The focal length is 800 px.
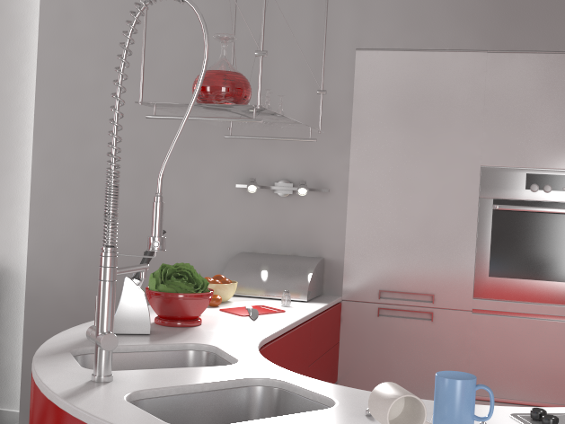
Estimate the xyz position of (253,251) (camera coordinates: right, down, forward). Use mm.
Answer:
(-136, 187, 3823)

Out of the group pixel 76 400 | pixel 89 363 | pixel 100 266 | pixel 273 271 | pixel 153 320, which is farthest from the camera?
pixel 273 271

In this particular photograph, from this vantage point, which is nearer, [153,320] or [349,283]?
[153,320]

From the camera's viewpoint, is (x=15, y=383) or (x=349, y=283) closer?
(x=349, y=283)

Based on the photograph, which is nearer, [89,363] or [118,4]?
[89,363]

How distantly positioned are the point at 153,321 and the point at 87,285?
55.5 inches

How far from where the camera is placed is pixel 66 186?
4090mm

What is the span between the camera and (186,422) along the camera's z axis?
6.13 ft

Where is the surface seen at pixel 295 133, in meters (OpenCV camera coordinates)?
(0.06, -0.37, 3.76)

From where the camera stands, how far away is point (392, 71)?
3.64 metres

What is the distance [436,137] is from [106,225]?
6.83 feet

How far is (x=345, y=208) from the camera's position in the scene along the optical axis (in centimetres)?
370

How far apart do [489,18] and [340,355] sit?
66.1 inches

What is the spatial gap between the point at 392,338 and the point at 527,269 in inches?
27.0

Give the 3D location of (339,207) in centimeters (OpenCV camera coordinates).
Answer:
(26, -2, 371)

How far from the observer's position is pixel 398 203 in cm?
363

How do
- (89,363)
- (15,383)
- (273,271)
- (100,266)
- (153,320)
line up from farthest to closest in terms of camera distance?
1. (15,383)
2. (273,271)
3. (153,320)
4. (89,363)
5. (100,266)

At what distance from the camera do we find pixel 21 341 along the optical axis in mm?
4406

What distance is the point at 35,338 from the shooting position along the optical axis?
13.6 feet

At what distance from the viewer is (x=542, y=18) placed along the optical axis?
11.3 ft

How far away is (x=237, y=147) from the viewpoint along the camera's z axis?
3843mm

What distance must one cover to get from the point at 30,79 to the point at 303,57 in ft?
5.19

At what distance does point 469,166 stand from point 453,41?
57 cm
